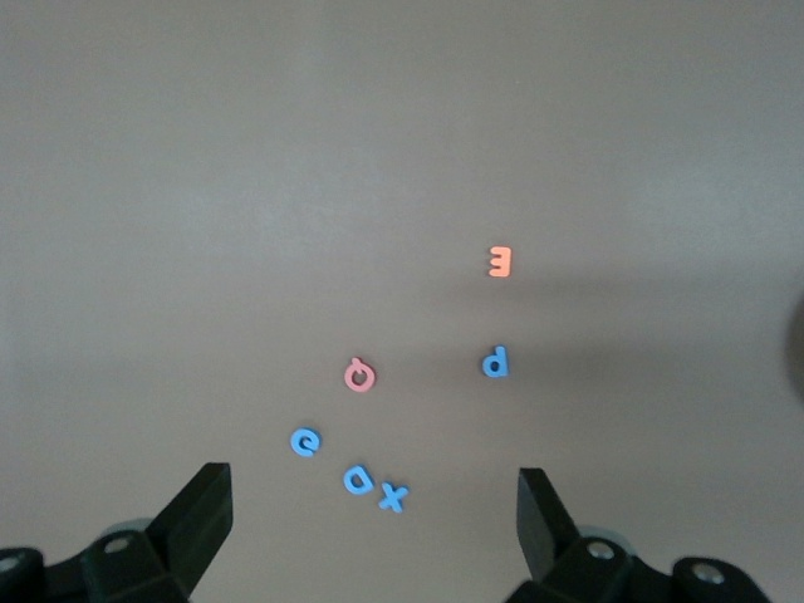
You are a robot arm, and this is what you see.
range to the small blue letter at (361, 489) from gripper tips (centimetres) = 42.4
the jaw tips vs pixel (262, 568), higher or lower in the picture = higher
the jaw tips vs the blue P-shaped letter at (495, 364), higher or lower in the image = lower
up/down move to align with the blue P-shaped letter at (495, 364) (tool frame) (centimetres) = down: 3.5
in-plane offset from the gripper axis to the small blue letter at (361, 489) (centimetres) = left: 4.2, then down: 18.2
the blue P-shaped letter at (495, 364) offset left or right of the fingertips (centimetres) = right: 10.9
